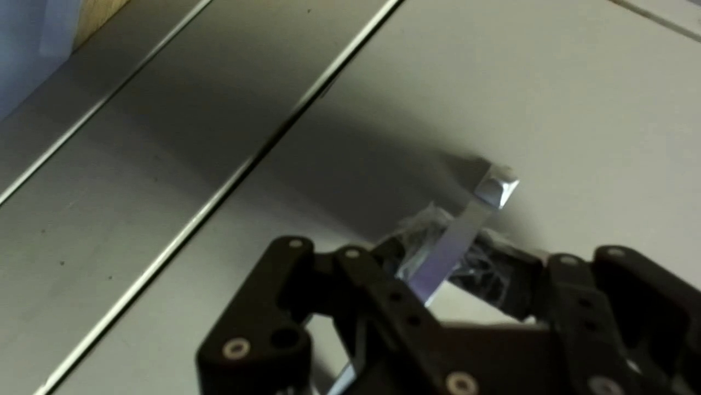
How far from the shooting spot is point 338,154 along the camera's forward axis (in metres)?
0.165

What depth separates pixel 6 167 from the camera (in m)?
0.181

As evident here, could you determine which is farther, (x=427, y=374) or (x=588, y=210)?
(x=588, y=210)

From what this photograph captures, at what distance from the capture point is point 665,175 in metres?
0.151

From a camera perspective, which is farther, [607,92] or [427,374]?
[607,92]

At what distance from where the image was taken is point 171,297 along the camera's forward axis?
15.3cm

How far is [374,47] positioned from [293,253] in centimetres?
10.6

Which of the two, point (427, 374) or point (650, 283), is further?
point (650, 283)

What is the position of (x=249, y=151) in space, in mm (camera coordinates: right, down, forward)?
(-44, -20, 169)

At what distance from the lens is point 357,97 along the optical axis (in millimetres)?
171

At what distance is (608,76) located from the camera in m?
0.164

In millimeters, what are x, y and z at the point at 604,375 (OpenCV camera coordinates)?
(44, 31, 71)

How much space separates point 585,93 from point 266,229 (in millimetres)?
138

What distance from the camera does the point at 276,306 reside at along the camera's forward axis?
0.321ft

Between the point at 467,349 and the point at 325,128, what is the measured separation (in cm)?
11.3

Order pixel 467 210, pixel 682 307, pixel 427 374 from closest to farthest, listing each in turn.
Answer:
1. pixel 427 374
2. pixel 682 307
3. pixel 467 210

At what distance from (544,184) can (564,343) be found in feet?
0.282

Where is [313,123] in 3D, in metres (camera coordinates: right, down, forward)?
(-0.017, -0.032, 0.170)

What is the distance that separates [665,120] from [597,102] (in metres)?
0.027

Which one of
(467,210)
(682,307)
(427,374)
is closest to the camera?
(427,374)

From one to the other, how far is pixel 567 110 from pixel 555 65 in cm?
2.1

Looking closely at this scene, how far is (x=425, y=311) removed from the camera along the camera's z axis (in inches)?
3.59

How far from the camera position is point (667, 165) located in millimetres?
152
